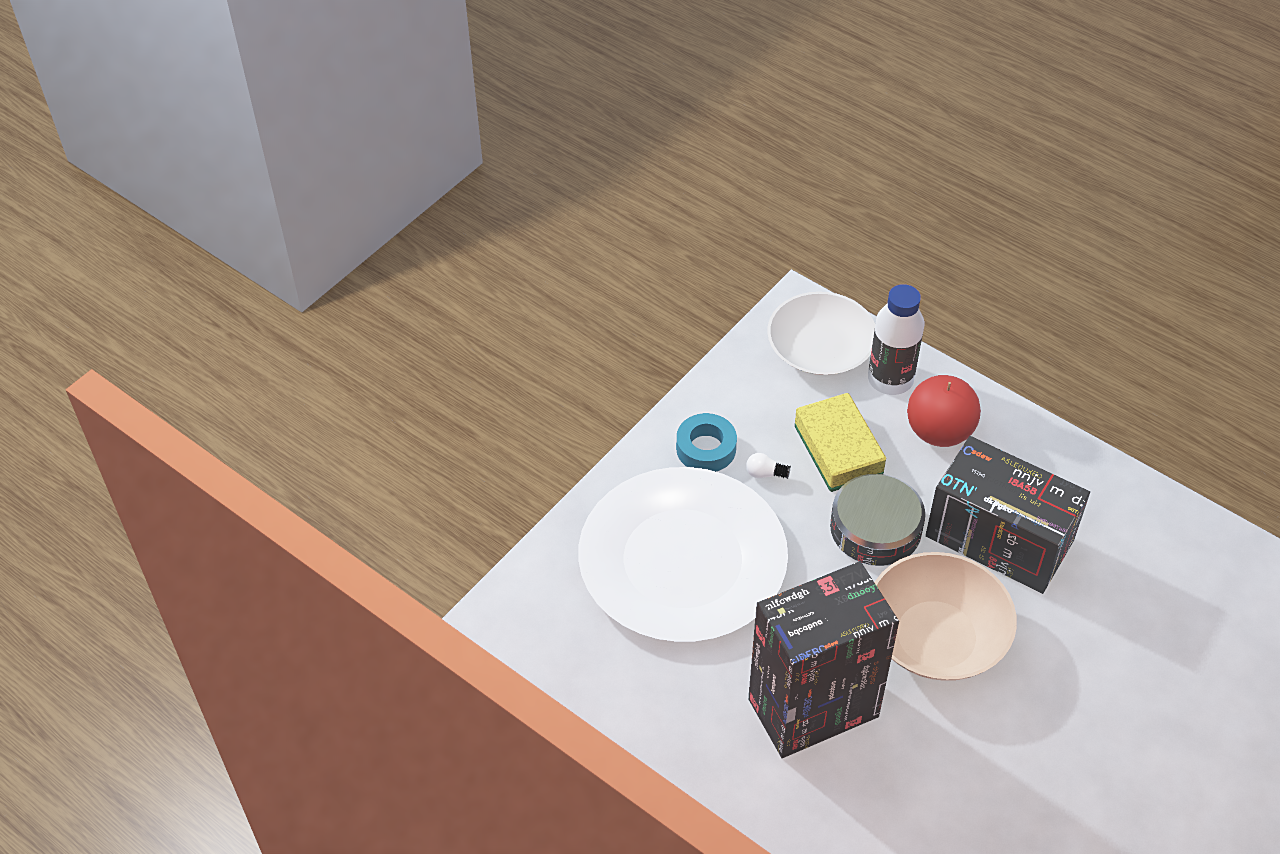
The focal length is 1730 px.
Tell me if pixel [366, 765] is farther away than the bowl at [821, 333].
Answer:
No.
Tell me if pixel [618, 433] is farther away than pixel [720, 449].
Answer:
Yes.
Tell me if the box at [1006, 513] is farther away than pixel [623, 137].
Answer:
No.
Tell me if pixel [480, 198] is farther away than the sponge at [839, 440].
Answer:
Yes.
